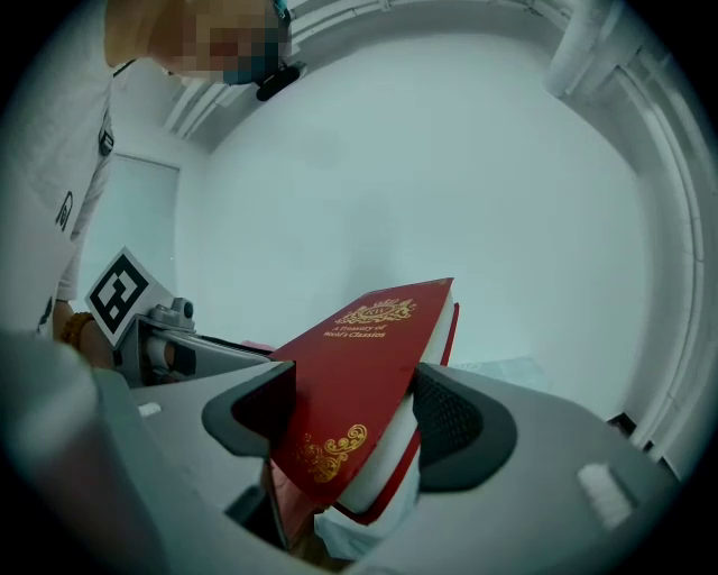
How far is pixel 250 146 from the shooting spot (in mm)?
976

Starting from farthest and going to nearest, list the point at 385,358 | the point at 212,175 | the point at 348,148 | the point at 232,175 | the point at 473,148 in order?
the point at 212,175 > the point at 232,175 > the point at 348,148 > the point at 473,148 > the point at 385,358

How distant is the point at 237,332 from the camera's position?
1.184 metres

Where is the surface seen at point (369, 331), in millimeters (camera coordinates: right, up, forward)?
(12, -37, 125)

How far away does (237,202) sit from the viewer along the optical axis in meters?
1.055

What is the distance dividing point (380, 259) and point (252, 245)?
850 millimetres

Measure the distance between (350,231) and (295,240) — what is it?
0.320m

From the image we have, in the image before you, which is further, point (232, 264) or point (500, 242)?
point (232, 264)

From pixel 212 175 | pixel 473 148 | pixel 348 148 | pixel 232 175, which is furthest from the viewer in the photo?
pixel 212 175

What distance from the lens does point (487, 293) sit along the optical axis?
545 mm

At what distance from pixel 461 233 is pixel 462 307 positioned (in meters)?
0.284

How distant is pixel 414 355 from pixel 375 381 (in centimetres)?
2.8

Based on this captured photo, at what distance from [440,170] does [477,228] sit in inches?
10.95

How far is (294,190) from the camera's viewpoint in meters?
0.838

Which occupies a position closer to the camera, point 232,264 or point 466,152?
point 466,152

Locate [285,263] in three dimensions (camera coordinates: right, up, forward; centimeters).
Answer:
(-38.3, 11.3, 90.0)

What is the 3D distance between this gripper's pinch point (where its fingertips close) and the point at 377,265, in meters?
0.620

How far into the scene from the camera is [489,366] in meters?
0.530

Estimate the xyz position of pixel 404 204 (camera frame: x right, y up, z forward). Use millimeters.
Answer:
(204, 320, 637)

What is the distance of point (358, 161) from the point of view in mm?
689

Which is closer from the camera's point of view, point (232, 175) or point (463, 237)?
point (463, 237)

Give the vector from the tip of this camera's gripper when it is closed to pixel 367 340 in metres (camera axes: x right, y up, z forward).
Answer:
(0.016, 0.012, 0.011)

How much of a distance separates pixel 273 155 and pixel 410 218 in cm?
98.2

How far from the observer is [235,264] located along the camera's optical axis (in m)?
1.103

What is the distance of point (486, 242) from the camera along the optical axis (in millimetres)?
532

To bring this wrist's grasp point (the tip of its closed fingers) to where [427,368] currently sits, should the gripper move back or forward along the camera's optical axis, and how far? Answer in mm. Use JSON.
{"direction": "back", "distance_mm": 34}

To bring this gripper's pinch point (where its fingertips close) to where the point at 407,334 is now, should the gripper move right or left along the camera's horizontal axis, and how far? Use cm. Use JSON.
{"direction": "right", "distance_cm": 4.4}
